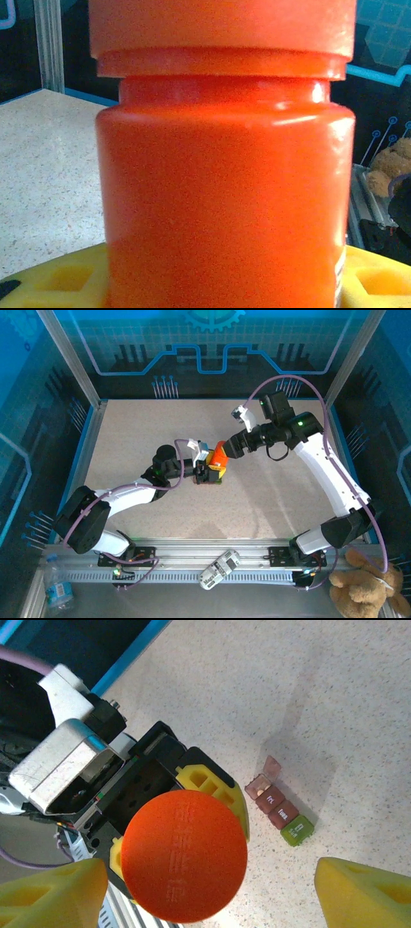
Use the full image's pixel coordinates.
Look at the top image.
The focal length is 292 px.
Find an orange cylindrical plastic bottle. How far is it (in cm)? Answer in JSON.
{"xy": [224, 206], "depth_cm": 4.4}
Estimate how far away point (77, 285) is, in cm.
6.7
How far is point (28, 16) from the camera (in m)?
0.635
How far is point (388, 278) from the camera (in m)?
0.063
